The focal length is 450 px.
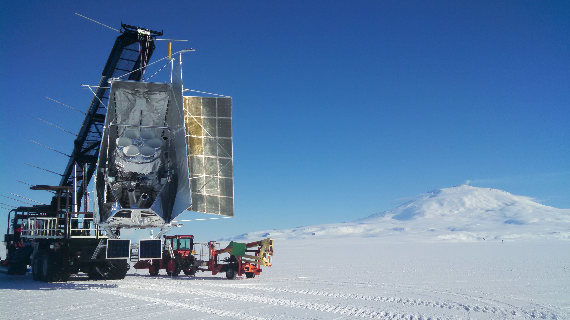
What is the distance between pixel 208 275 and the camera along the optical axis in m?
22.8

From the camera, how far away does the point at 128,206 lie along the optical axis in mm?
12992

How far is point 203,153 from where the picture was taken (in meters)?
13.6

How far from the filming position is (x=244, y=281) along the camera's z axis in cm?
1881

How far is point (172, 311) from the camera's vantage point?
1088 cm

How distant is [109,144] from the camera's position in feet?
41.2

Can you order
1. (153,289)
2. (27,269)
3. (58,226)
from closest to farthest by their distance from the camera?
1. (153,289)
2. (58,226)
3. (27,269)

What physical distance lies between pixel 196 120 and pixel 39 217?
7805 millimetres

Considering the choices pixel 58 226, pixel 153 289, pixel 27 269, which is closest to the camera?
pixel 153 289

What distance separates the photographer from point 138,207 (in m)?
13.0

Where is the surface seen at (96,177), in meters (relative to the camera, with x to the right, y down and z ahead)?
(-5.22, 0.50, 12.38)

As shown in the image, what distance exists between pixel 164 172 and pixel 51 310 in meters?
4.54

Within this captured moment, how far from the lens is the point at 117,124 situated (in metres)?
12.6

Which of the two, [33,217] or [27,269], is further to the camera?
[27,269]

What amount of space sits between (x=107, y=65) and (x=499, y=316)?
14.8 metres

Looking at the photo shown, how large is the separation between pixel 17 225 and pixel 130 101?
13.6 m

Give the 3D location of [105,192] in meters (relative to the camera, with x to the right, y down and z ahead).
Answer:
(-5.01, 0.90, 12.47)

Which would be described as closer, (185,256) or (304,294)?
(304,294)

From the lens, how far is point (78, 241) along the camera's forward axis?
16.2 m

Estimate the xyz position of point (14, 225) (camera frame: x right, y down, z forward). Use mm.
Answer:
(-13205, 3215, 21812)

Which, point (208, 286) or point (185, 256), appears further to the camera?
point (185, 256)

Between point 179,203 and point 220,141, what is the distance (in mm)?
2402

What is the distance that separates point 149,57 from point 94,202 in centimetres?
582
